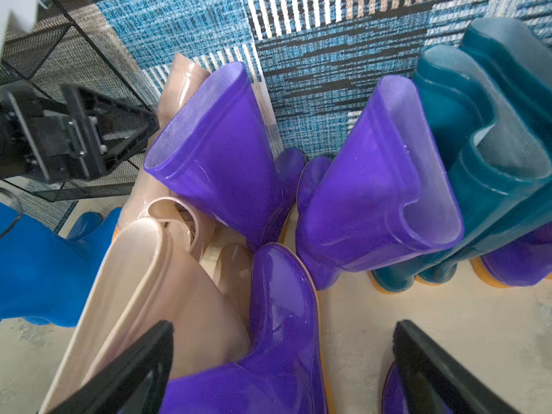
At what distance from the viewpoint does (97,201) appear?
66.1cm

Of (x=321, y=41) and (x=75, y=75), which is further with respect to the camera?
(x=75, y=75)

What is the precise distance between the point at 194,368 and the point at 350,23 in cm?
43.3

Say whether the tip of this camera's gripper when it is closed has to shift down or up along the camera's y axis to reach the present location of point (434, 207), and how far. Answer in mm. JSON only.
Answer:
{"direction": "up", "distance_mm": 49}

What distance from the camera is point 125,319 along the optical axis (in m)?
0.142

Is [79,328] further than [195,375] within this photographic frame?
No

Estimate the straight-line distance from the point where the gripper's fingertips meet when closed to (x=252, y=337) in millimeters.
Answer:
232

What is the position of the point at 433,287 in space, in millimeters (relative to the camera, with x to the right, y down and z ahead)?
(239, 113, 345)

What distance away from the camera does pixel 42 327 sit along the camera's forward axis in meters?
0.495

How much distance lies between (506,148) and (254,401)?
25.2 centimetres

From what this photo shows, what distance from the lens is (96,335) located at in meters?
0.150

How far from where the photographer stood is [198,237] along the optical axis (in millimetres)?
272

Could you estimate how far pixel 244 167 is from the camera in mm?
299

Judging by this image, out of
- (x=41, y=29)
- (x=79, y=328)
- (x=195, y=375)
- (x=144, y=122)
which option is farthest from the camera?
(x=41, y=29)

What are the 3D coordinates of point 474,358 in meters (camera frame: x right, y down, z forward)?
(0.257, 0.183, 0.292)

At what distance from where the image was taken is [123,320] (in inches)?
5.56

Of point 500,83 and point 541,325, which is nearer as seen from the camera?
point 500,83

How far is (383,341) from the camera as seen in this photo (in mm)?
327

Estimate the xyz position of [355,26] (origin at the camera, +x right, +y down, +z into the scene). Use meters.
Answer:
(0.116, -0.247, 0.334)

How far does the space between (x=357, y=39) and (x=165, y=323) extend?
412mm

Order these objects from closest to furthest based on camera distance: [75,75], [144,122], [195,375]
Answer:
[195,375]
[144,122]
[75,75]

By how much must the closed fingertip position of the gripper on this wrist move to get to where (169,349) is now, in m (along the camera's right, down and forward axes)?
(-0.047, 0.004, 0.001)

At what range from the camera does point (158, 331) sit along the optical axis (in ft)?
0.293

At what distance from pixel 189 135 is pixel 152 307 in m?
0.146

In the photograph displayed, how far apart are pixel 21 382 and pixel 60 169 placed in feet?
1.599

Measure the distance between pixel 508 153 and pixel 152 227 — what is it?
0.252m

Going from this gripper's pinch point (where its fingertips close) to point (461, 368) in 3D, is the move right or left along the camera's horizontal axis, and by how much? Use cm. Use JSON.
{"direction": "right", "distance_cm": 5.2}
